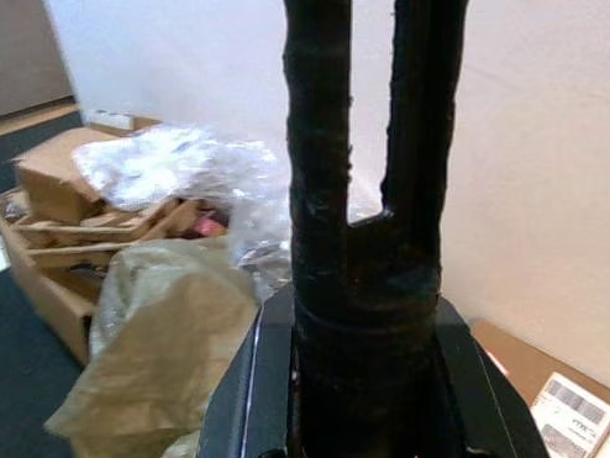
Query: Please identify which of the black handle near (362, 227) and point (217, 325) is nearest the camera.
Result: The black handle near (362, 227)
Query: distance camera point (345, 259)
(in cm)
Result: 6.6 centimeters
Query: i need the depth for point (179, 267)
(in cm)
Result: 78.4 centimeters
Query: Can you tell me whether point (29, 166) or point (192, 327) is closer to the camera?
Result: Point (192, 327)
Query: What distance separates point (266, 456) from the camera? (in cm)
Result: 6.2 centimeters
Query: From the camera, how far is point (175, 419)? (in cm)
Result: 70.9 centimeters
